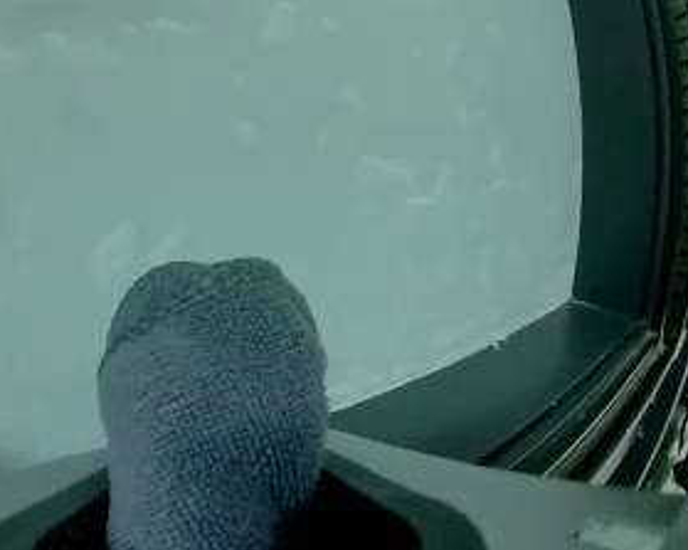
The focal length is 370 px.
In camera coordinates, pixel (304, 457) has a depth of 7.0 centimeters.
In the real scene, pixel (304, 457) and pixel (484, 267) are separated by 16.3 centimeters, point to point.
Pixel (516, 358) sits 21.8 centimeters from the camera.
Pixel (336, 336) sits 15.3 centimeters from the camera.
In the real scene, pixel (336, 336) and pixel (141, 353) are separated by 9.8 centimeters, point to point.
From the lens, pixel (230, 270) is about 7.3 centimeters away.
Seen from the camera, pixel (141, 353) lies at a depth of 6.2 centimeters.
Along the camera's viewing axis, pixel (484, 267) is 20.7 centimeters out.
